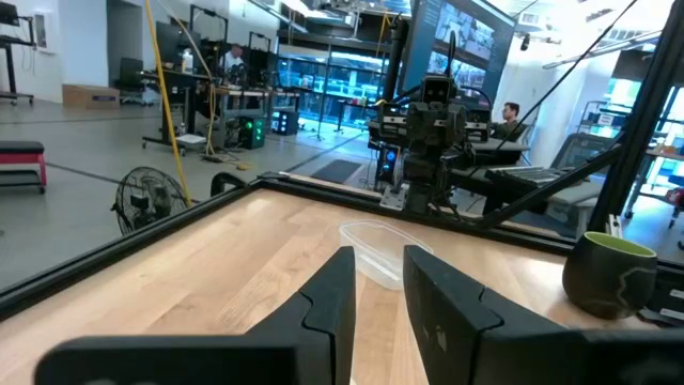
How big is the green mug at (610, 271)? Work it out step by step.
True size ≈ 12.2 cm
Edge pixels: (596, 315), (622, 238)
Apparent size = sqrt((622 - 596)^2 + (315 - 238)^2) = 81 px
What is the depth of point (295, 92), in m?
5.760
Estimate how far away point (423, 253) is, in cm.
9.8
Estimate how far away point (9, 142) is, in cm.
252.2
